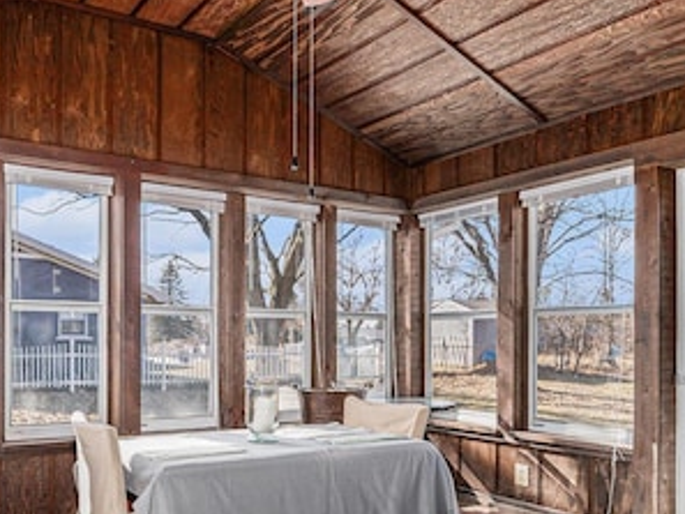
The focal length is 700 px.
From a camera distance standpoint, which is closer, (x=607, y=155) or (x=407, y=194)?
(x=607, y=155)

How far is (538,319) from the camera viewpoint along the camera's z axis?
5313 mm

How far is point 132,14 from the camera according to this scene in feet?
14.9

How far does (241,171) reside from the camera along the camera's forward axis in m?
5.08

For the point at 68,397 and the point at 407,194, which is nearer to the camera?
the point at 68,397

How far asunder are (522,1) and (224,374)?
288cm

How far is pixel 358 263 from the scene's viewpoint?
5842 mm

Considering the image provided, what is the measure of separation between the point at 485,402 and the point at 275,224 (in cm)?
209

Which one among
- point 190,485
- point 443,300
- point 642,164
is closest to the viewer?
point 190,485

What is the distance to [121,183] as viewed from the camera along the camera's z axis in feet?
14.7

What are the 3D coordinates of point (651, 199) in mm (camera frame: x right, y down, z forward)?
(1769, -304, 4659)

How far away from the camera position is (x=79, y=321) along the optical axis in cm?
433

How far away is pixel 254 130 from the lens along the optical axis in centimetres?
521

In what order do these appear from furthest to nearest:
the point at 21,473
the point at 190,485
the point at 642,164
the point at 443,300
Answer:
the point at 443,300, the point at 642,164, the point at 21,473, the point at 190,485

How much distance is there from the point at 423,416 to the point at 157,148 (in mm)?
2577

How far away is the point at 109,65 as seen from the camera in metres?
4.50

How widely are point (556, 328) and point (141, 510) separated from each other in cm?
370

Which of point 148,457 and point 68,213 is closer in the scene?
point 148,457

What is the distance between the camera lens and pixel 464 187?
5736 mm

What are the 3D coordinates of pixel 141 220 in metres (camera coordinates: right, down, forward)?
(-1.36, -0.25, 4.62)

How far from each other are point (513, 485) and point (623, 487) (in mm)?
782

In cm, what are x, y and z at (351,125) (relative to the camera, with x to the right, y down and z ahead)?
(2, -100, 573)

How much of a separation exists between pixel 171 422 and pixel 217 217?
1.50 meters
